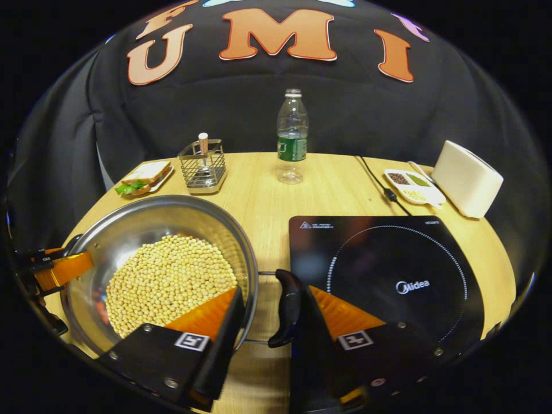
Q1. Is the spot at (339, 340) nearer to the camera than the spot at (384, 133), or the other way round? Tell me briefly.
A1. Closer: the spot at (339, 340)

Q2. what depth is the spot at (175, 216) at
Tell me briefly.
A2. 24.4 centimetres or so.

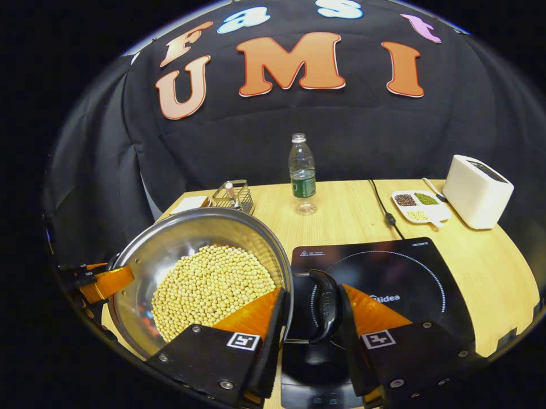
Q3. Is the spot at (414, 182) nearer to the camera than the divided dish at (420, 204), or the other way round? Tell me briefly.
A3. Closer: the divided dish at (420, 204)

Q4. what depth is the cooktop at (415, 272) at
Tell me briefly.
A4. 20.8 centimetres or so.

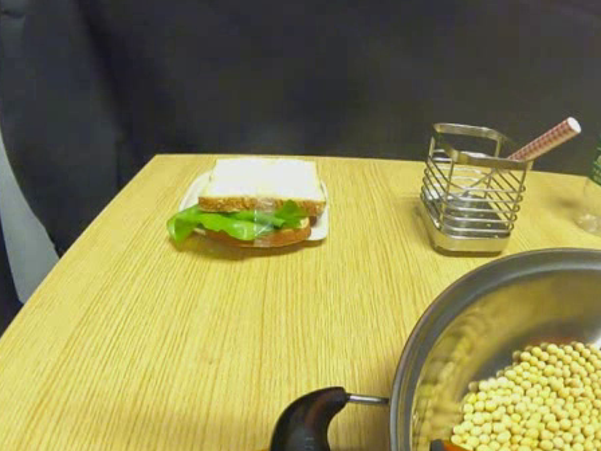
Q5. Is the steel pot at (588, 293) nearer to the camera than the plate at (319, 230), or the other way round? Tell me briefly.
A5. Closer: the steel pot

Q6. what depth is the spot at (383, 83) at
Tell me briefly.
A6. 59.6 centimetres or so.

